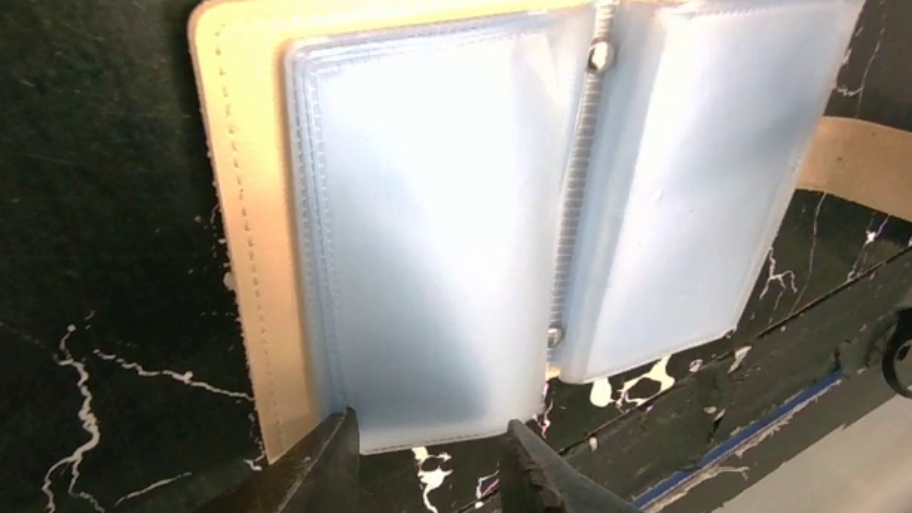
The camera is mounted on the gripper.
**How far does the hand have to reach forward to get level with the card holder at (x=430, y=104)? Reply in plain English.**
Depth-wise, along the approach, the card holder at (x=430, y=104) lies in front of the fingers by 2.1 cm.

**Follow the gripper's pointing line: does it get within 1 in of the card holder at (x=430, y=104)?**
No

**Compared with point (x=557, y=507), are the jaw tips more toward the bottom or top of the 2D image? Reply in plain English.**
The jaw tips are nearer the top of the 2D image than point (x=557, y=507).

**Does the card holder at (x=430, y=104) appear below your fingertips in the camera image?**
No.

